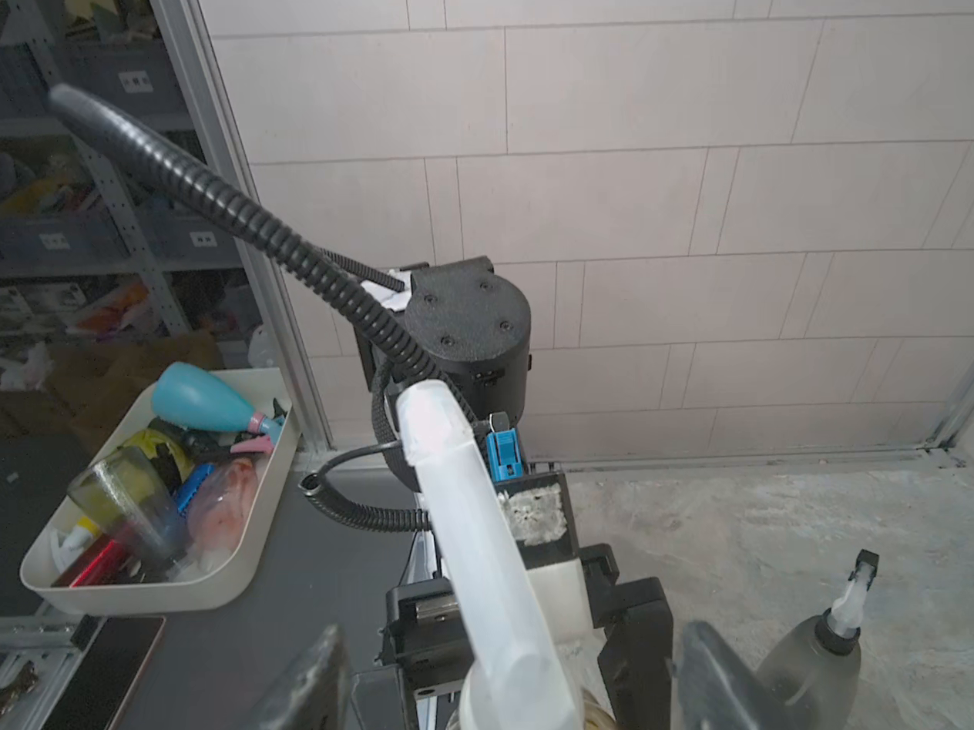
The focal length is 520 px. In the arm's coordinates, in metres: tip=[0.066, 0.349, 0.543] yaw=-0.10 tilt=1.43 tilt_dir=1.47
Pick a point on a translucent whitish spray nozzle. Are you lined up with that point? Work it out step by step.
Translucent whitish spray nozzle: at (498, 619)
Where the gripper would land if lowered straight down: (515, 644)
Error right in the picture ≈ -0.002 m
Error up in the picture ≈ 0.004 m
Picture right, in the arm's axes = (cos(yaw), sin(yaw)) = (cos(-0.10), sin(-0.10)) = (0.995, -0.100)
Picture up, in the arm's axes = (-sin(yaw), cos(yaw)) = (0.100, 0.995)
Move = error right × picture right + error up × picture up = -0.002 × (0.995, -0.100) + 0.004 × (0.100, 0.995) = (-0.002, 0.004) m
Goal = tip + move = (0.066, 0.349) + (-0.002, 0.004) = (0.064, 0.353) m
Length of the move = √((-0.002)² + 0.004²) = 0.004 m
Lined up (within 0.02 m)? 0.004 < 0.02, so yes
